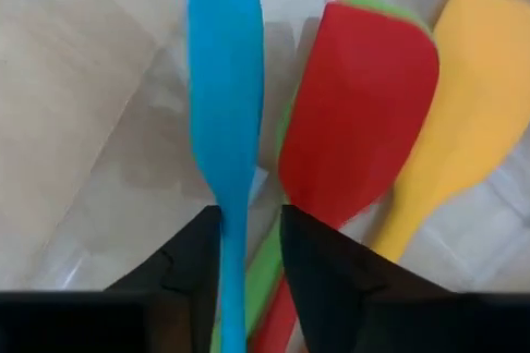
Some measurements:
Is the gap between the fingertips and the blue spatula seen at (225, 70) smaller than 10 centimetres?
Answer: yes
